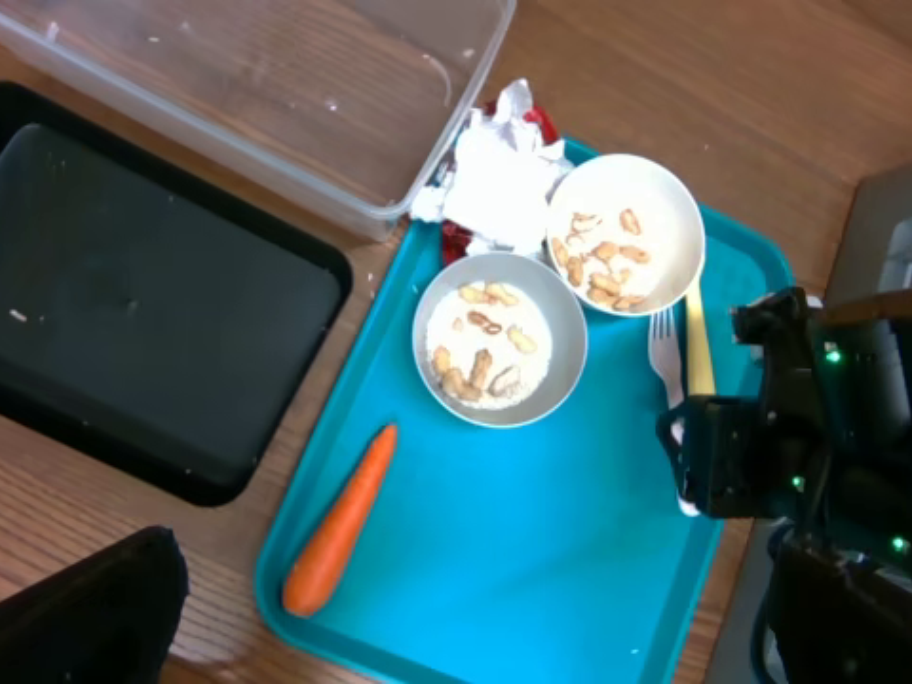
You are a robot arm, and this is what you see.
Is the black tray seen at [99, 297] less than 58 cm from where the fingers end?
Yes

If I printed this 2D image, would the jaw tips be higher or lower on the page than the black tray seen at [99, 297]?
Lower

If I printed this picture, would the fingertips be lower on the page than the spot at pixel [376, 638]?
No

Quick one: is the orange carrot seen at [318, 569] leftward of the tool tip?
Yes

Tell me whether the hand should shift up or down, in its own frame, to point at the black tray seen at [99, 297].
Down

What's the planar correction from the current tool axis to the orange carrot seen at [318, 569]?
Left by 10.4 cm and down by 23.4 cm

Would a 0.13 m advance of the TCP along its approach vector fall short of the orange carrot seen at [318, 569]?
Yes

